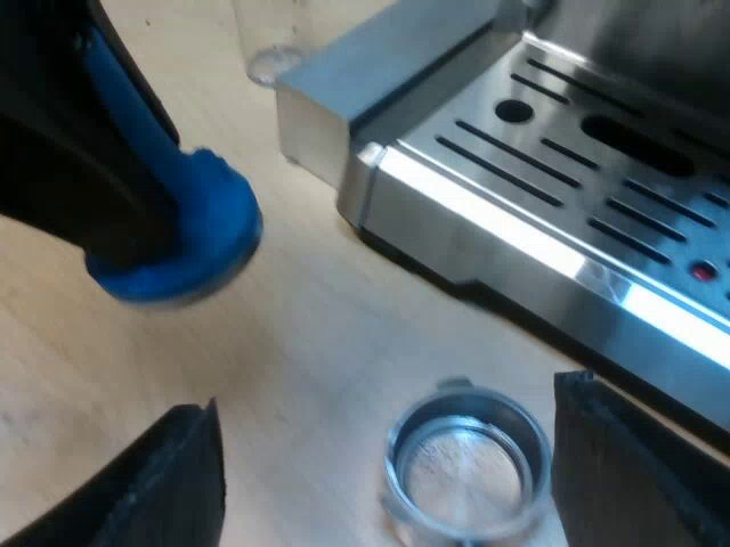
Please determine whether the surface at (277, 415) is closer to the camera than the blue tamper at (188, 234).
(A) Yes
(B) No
(B) No
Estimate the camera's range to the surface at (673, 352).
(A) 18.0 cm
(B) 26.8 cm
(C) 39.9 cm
(B) 26.8 cm
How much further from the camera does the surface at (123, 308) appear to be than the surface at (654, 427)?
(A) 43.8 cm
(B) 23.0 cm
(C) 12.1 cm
(B) 23.0 cm
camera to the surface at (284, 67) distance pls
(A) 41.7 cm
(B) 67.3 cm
(A) 41.7 cm
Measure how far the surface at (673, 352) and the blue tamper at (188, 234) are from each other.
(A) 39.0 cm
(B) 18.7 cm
(B) 18.7 cm
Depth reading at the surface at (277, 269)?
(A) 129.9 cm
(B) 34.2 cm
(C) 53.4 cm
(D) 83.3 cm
(B) 34.2 cm
